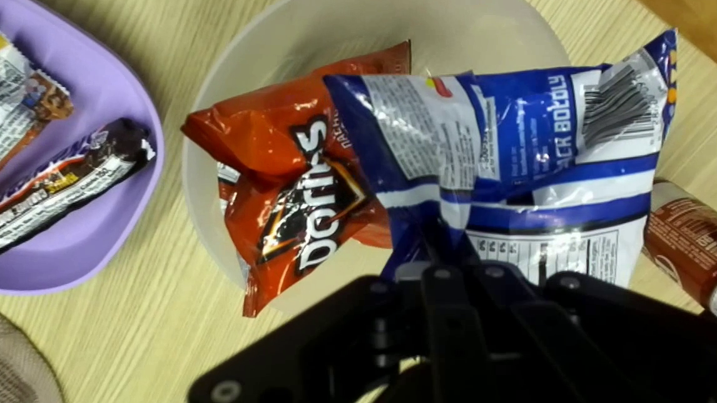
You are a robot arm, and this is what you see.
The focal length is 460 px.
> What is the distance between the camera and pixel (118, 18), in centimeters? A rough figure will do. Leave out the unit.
25
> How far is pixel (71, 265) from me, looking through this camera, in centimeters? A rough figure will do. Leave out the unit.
30
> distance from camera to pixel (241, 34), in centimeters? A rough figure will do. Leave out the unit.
18
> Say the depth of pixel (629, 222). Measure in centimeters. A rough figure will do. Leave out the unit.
16
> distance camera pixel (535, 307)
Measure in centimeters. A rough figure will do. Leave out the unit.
10
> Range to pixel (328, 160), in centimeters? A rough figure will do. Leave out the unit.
22
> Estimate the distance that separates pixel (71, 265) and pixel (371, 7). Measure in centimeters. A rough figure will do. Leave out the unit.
25
